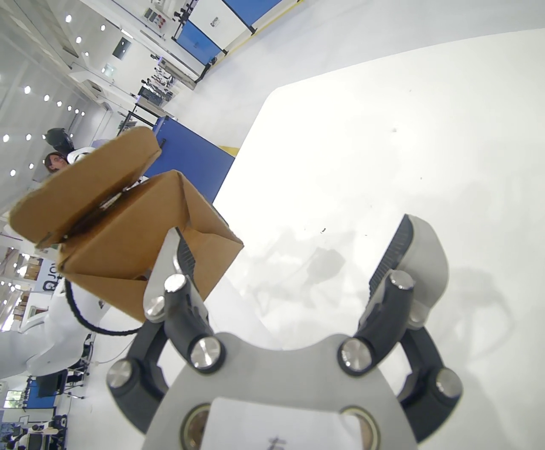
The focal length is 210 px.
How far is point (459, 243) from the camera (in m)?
0.232
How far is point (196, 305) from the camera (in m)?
0.078
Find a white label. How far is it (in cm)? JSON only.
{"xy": [235, 425], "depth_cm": 4.3}
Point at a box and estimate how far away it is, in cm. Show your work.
Pixel: (110, 230)
Endpoints: (73, 281), (192, 185)
Span in the image = sqrt((192 - 73)**2 + (281 - 185)**2) = 153 px
Physical span ~ 8.3 cm
Distance = focal length * physical span / span in the image = 210 * 8.3 / 153 = 11.4 cm
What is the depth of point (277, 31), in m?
2.914
